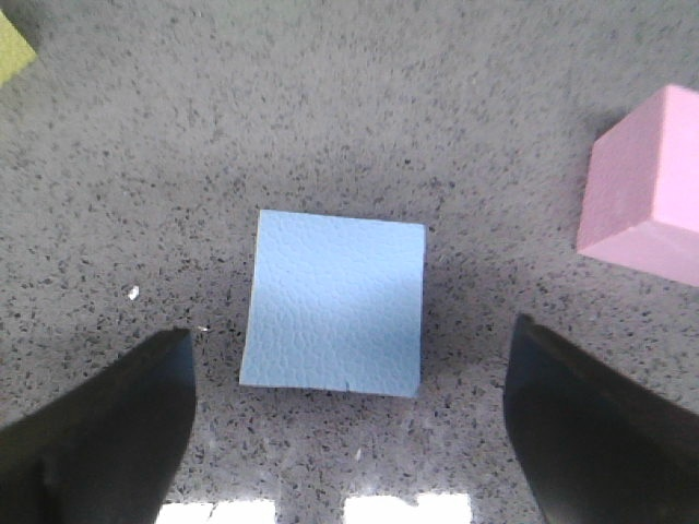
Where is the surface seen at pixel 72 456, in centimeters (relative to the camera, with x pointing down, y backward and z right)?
(2.7, -6.7, -3.5)

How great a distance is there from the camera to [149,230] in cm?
24.6

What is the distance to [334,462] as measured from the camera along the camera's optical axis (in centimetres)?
22.7

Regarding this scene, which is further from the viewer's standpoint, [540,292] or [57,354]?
[540,292]

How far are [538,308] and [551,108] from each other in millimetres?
104

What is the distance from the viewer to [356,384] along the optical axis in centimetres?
17.6

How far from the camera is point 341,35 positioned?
0.918 ft

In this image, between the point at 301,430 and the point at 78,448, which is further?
the point at 301,430

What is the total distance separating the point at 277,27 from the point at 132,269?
0.465 ft

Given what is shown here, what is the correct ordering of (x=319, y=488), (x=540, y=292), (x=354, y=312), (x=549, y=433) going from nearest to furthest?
(x=549, y=433), (x=354, y=312), (x=319, y=488), (x=540, y=292)

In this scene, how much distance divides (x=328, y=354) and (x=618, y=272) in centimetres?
15.7

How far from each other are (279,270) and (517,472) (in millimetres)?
139

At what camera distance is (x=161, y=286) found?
0.788ft

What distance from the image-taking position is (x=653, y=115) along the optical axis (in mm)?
219

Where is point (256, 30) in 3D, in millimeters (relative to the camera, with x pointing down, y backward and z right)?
(-107, -277, -49)

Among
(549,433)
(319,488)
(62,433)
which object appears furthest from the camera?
(319,488)

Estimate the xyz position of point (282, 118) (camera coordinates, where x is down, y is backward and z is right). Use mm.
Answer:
(-59, -265, -34)

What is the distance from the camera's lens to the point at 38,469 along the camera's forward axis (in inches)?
2.42

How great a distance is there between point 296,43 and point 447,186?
4.22 inches

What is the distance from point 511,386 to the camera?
10.7cm

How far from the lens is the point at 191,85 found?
26.6 cm

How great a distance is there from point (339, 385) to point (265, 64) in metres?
0.17

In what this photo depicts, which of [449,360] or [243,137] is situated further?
[243,137]
